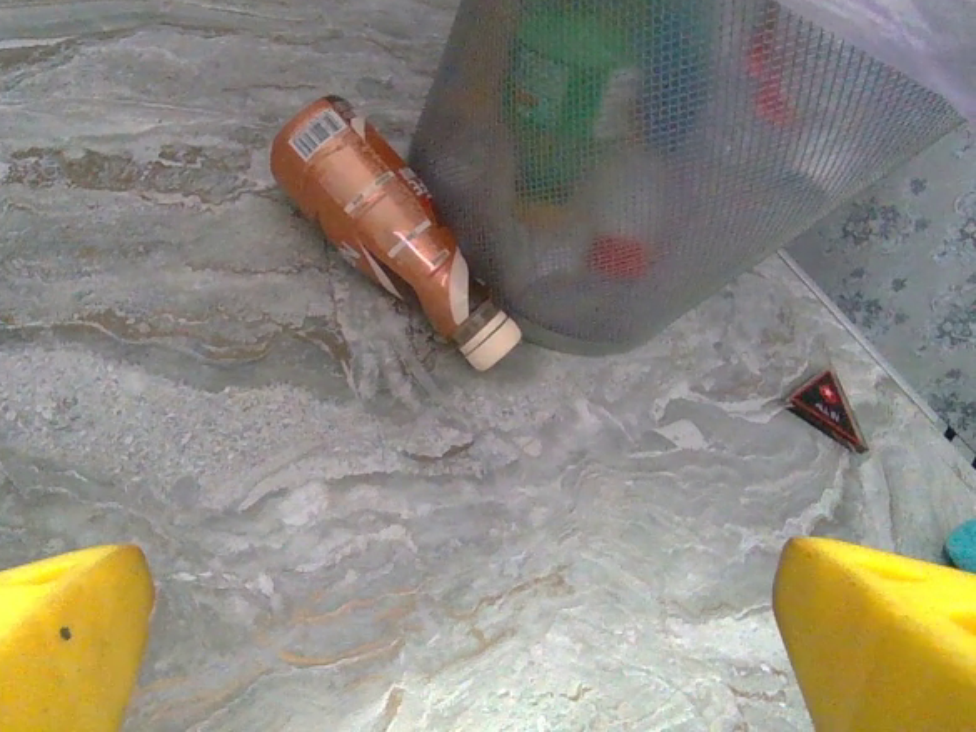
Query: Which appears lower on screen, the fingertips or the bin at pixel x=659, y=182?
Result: the fingertips
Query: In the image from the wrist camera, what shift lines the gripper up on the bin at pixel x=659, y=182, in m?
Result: right: 0.089 m, then up: 0.007 m
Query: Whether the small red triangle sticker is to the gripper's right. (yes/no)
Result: yes
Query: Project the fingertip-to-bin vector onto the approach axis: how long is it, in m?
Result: approx. 0.221 m
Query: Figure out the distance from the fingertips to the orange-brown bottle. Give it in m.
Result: approx. 0.258 m
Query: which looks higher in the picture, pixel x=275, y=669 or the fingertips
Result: the fingertips
